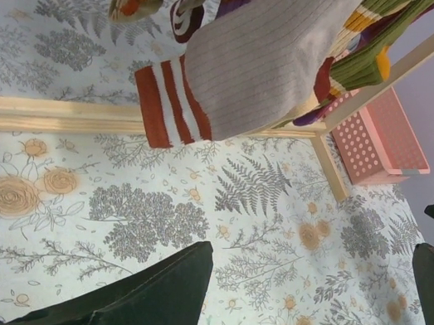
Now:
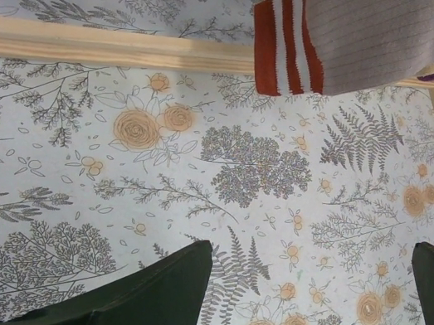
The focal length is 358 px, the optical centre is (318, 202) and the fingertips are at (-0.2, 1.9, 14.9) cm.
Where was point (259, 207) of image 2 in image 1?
[158, 260]
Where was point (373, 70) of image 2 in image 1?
[252, 116]
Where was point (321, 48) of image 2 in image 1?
[204, 103]
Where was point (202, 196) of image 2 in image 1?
[95, 255]
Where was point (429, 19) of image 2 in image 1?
[287, 73]
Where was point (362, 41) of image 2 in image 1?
[238, 93]
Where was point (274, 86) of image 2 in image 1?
[165, 139]
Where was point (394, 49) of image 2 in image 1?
[266, 97]
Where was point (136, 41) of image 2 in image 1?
[6, 106]
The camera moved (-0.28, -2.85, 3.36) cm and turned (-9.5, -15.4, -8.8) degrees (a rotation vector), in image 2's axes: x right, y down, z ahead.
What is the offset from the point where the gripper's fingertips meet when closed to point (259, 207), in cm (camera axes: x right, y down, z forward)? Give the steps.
In image 1: (158, 260)
Lens distortion: small
Corrected for the turn = (158, 260) rotated by (9.5, 15.4, 8.8) degrees = (262, 182)
Disparity in y = 182 − 207 = -25 px
Pixels from centre = 182 − 202 = -20 px
Depth = (focal length × move down − pixels from centre × move ahead) ÷ disparity = (358 × (-2.85) − (-20) × 3.36) ÷ (-25) = (-1020.3 − (-67.2)) ÷ (-25) = -953.1 ÷ (-25) = 38.1 cm
Right of the camera = (x − centre x) × depth ÷ focal length = (259 − 318) × 38.1 ÷ 358 = -6.3 cm
Down from the camera = (y − centre y) × depth ÷ focal length = (207 − 202) × 38.1 ÷ 358 = 0.5 cm
Offset = (right, down, depth) − fingertips = (-6.3, 0.5, 38.1) − (-0.2, 1.9, 14.9) = (-6.1, -1.4, 23.2) cm
Is that point where the fingertips would close? no
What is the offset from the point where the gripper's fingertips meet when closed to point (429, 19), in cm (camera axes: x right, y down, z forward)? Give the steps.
In image 1: (287, 73)
Lens distortion: small
Corrected for the turn = (287, 73) rotated by (9.5, 15.4, 8.8) degrees = (413, 1)
Disparity in y = 1 − 19 = -18 px
Pixels from centre = 1 − 202 = -201 px
Depth = (focal length × move down − pixels from centre × move ahead) ÷ disparity = (358 × (-2.85) − (-201) × 3.36) ÷ (-18) = (-1020.3 − (-675.36)) ÷ (-18) = -344.94 ÷ (-18) = 19.2 cm
Right of the camera ≈ 6.0 cm
Down from the camera ≈ -10.0 cm
Offset = (right, down, depth) − fingertips = (6.0, -10.0, 19.2) − (-0.2, 1.9, 14.9) = (6.2, -11.9, 4.3) cm
Is that point where the fingertips would close? no
